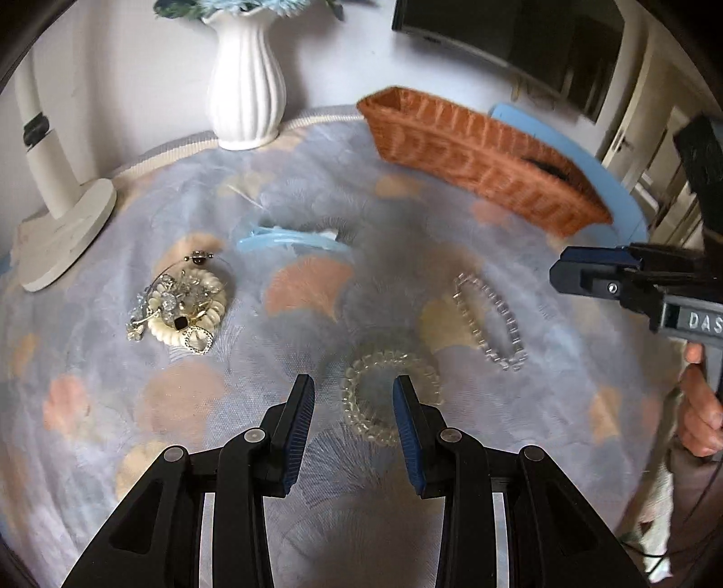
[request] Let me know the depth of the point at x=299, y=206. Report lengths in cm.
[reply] ~21.0 cm
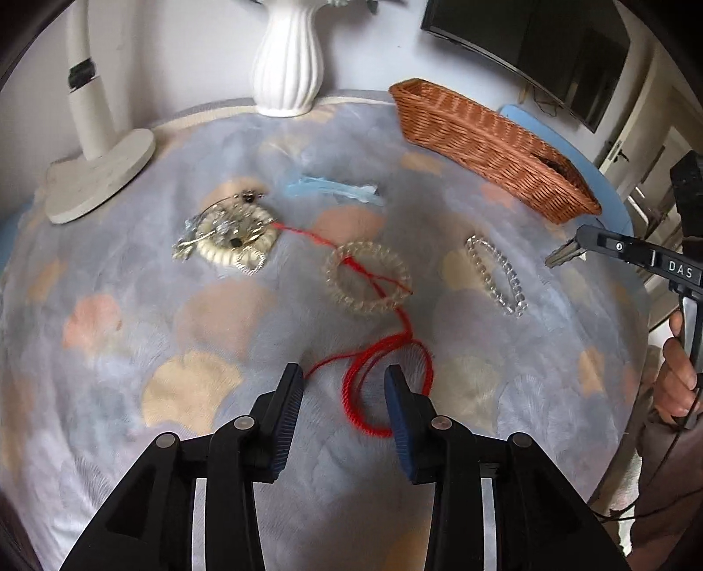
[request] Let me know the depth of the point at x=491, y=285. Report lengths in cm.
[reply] ~17.9 cm
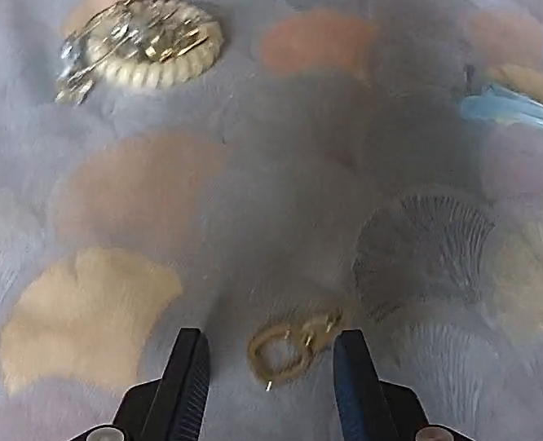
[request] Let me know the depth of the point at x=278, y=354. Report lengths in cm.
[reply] ~13.1 cm
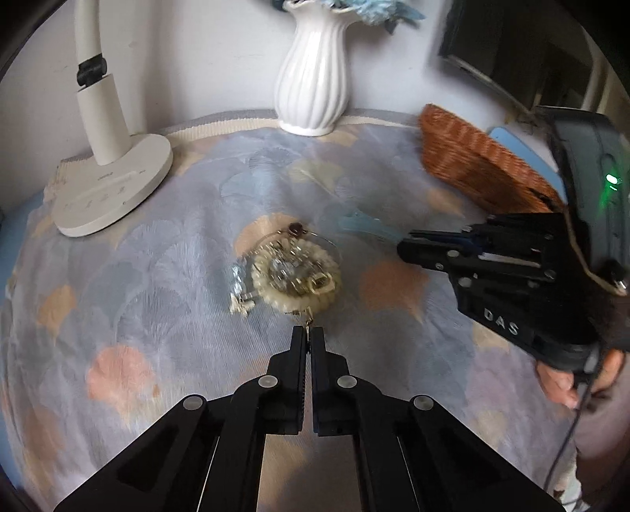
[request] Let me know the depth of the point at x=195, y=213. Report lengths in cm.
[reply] ~17.5 cm
